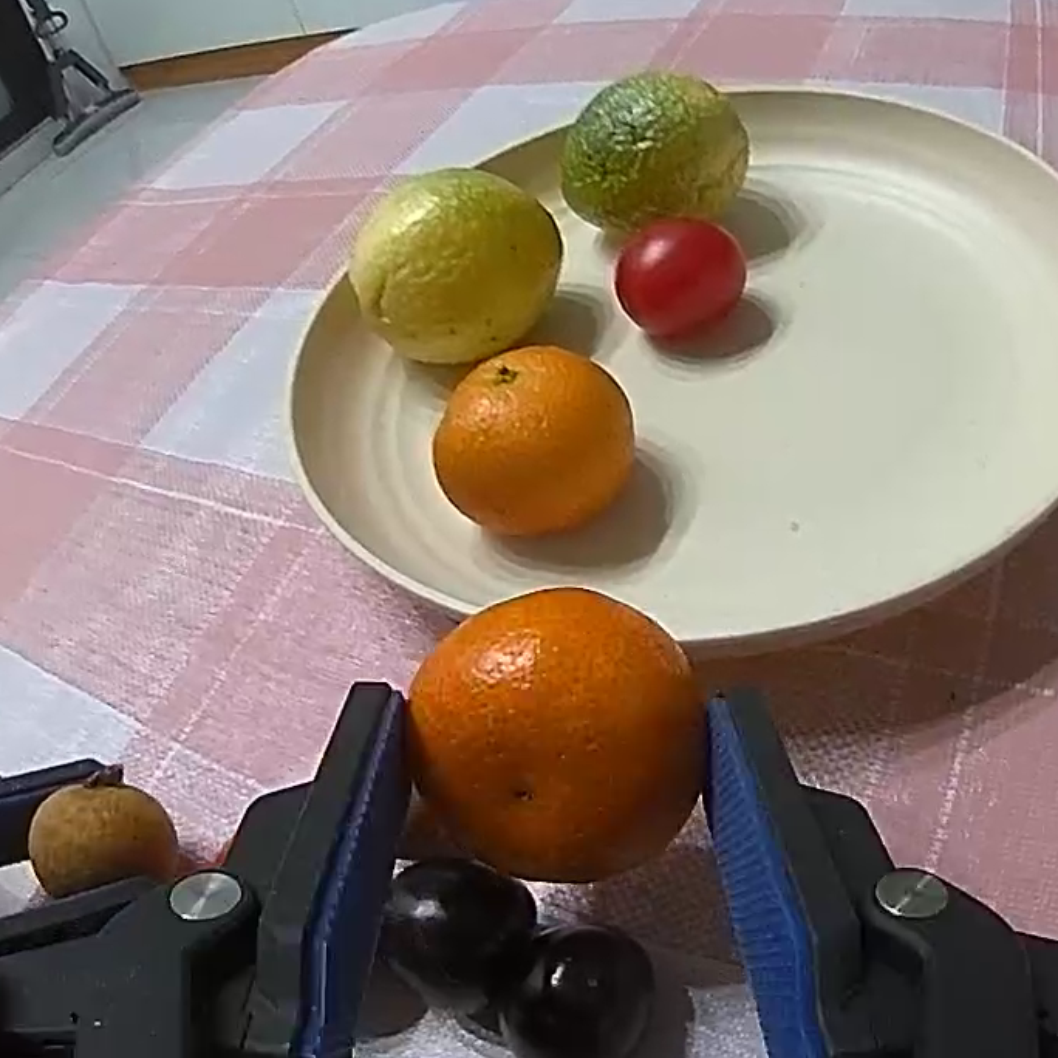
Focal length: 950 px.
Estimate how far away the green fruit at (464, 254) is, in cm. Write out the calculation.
Physical size ≈ 5.3 cm
Opposite edges: (383, 337), (527, 192)
Size in the image = √((527 - 383)² + (337 - 192)²) = 204 px
Depth = focal length · physical size / size in the image = 950 · 5.3 / 204 = 24.7 cm
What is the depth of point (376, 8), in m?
2.086
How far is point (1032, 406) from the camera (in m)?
0.195
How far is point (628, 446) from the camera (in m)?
0.199
